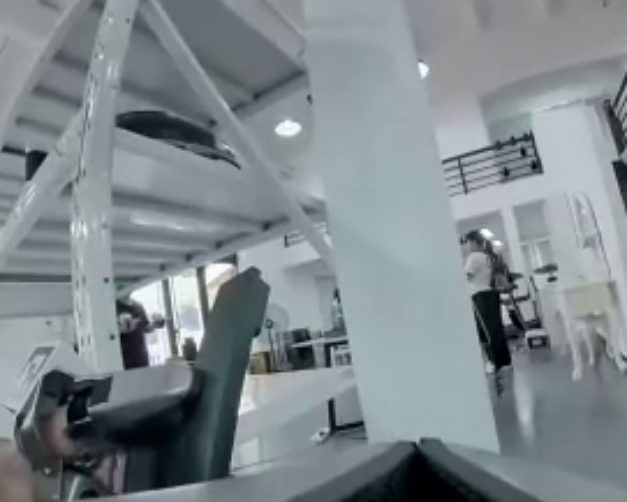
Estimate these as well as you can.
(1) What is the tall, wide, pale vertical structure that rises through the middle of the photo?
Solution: A pillar
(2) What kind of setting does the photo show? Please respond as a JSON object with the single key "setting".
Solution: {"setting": "a spacious indoor room with an upper level"}
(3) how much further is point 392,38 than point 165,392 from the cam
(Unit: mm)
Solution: About 500 millimeters.
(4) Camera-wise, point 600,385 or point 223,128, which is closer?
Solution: Point 223,128 is nearer the lens.
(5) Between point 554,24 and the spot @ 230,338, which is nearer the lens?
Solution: The spot @ 230,338 is closest.
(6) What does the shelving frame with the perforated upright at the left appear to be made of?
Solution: Painted metal
